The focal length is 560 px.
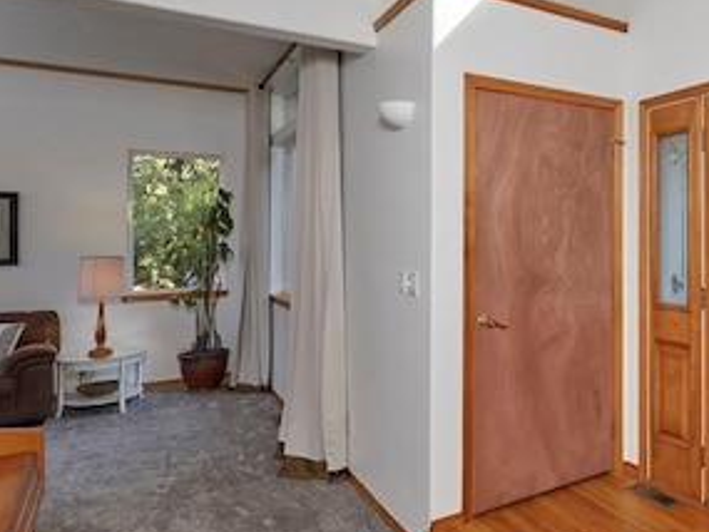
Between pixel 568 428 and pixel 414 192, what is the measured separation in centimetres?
140

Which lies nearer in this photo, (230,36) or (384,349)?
(384,349)

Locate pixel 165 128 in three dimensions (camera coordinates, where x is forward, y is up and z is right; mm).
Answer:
(5823, 1359, -1674)

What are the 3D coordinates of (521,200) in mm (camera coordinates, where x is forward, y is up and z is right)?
(2550, 321, 817)

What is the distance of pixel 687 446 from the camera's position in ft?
8.00

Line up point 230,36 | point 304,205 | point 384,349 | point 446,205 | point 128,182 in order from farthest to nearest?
point 128,182, point 230,36, point 304,205, point 384,349, point 446,205

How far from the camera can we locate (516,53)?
250cm

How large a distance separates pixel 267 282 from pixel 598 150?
3.38m

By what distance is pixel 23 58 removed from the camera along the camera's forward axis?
541 cm

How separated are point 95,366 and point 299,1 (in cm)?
346

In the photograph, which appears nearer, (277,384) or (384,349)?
(384,349)

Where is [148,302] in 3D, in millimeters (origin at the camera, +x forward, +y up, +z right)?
(5809, -287, -1767)

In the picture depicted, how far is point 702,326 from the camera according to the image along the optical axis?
2.33 meters

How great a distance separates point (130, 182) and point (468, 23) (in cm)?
420

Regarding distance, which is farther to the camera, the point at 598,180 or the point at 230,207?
the point at 230,207

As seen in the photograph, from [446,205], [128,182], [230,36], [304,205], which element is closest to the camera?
[446,205]

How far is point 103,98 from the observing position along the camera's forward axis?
5.65 metres

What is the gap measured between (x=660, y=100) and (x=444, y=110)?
113 cm

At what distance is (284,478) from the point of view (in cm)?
353

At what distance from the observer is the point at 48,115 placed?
554 cm

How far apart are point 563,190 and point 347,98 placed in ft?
4.74

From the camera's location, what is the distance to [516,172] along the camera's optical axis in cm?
253

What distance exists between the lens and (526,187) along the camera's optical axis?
2.55 metres
